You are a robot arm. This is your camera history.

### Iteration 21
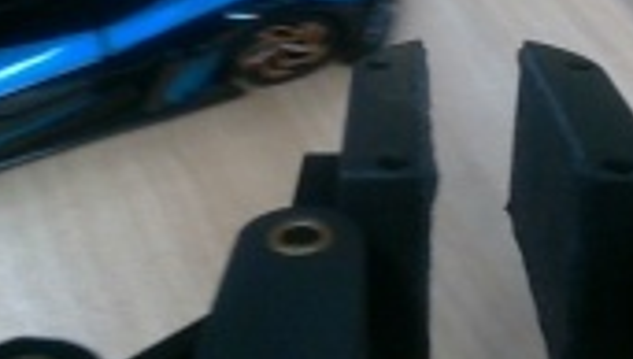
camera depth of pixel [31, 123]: 14.9 cm
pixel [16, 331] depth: 14.5 cm

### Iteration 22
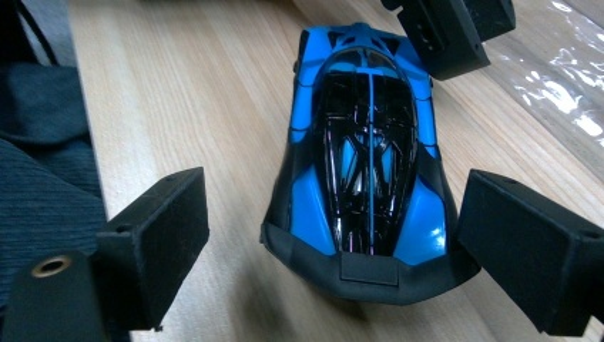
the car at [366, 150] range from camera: 11.6 cm
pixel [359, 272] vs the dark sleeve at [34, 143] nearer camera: Pixel [359, 272]
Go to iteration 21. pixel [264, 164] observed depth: 15.6 cm
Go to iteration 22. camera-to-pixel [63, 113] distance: 19.1 cm
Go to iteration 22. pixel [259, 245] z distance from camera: 12.6 cm
